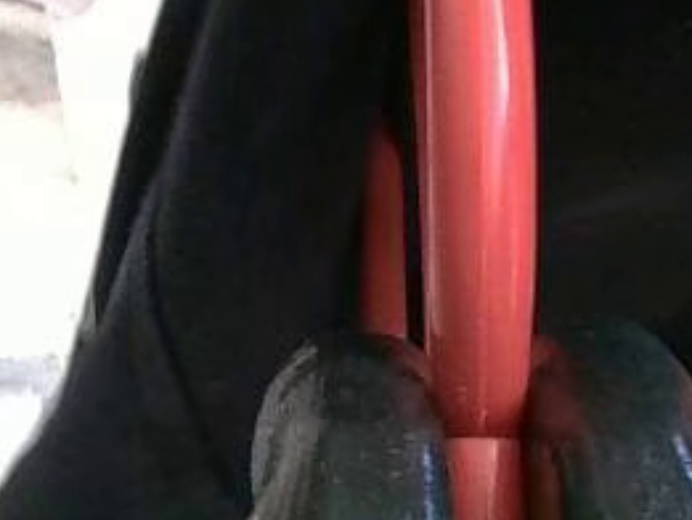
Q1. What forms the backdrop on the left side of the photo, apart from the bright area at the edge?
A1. The backdrop there is black, fabric-like material.

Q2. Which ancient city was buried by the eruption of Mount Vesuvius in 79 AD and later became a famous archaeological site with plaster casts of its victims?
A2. The city was Pompeii.

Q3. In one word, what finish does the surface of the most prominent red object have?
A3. Glossy

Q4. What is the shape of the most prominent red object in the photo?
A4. It is long and narrow with a smoothly rounded surface.

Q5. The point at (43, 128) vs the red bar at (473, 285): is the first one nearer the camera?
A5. No

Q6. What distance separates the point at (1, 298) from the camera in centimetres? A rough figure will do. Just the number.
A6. 91

